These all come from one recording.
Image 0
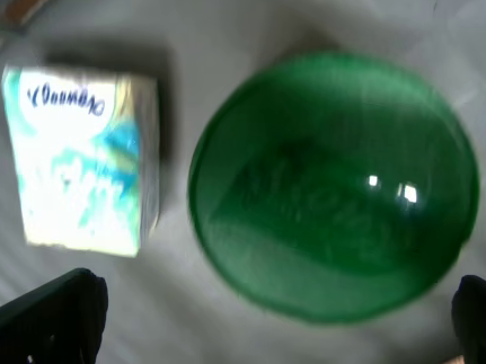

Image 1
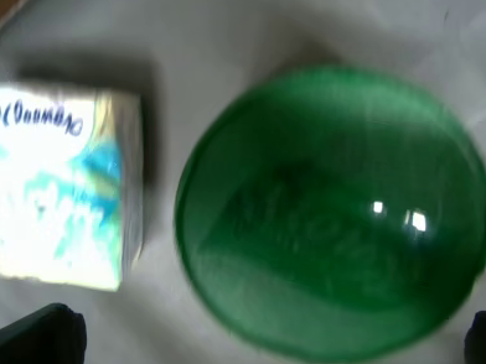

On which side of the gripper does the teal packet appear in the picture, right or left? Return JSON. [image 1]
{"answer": "left"}

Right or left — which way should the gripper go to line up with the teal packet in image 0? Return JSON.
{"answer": "left"}

